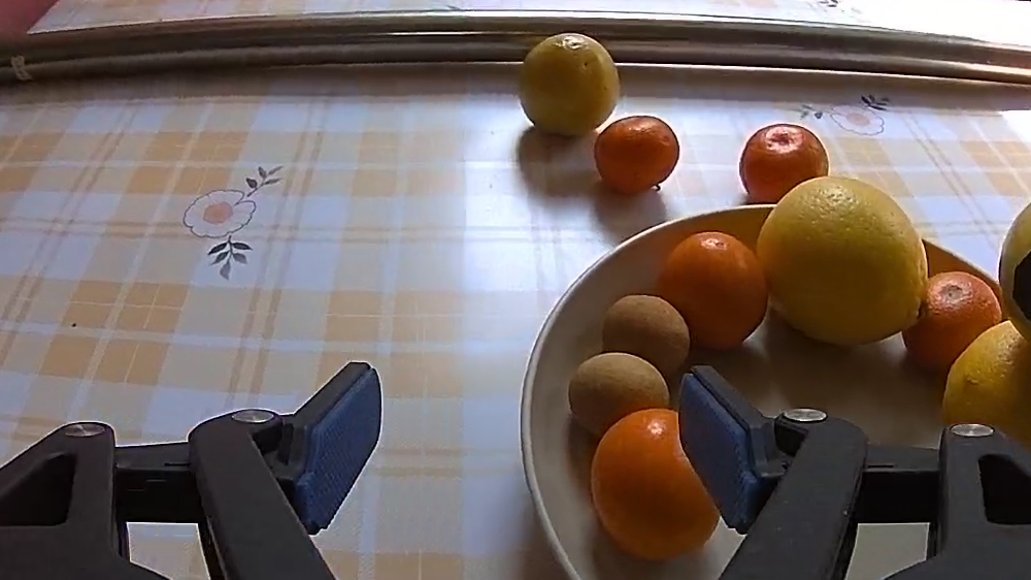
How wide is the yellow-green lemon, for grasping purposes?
I'd put it at 4.5cm.

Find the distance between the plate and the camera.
I'd estimate 20.7cm.

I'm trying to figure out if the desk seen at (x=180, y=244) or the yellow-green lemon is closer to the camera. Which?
That would be the desk.

